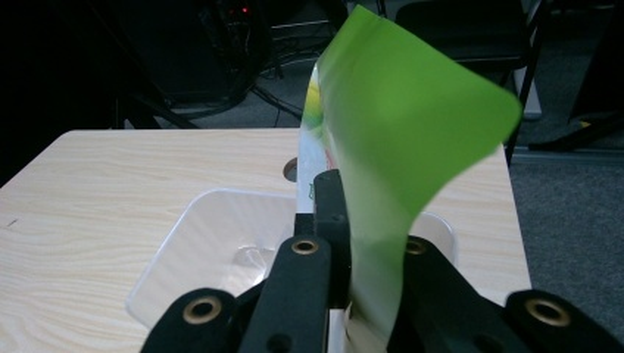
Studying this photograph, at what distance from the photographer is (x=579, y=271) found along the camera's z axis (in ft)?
2.801

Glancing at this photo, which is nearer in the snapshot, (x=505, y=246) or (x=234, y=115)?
(x=505, y=246)

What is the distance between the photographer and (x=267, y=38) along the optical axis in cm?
191.0

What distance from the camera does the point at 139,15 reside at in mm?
1428

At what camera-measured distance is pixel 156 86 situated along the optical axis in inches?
66.79

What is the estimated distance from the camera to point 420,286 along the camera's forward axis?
62 millimetres

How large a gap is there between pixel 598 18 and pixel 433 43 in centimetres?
129.4

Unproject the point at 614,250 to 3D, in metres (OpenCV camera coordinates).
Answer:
(0.828, 0.204, 0.869)

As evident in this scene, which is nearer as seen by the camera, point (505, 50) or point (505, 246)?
point (505, 246)

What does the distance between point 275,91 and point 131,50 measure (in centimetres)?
72.8

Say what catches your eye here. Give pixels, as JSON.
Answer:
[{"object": "clear box", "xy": [221, 249]}]

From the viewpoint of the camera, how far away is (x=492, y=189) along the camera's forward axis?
0.353 m

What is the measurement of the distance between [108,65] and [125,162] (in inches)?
45.05

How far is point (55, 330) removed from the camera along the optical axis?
352mm

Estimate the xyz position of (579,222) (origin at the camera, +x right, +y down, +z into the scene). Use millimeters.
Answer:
(792, 138, 938)

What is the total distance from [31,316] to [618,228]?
1.314 metres

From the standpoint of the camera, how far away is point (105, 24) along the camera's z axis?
137.4cm

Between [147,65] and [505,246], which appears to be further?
[147,65]
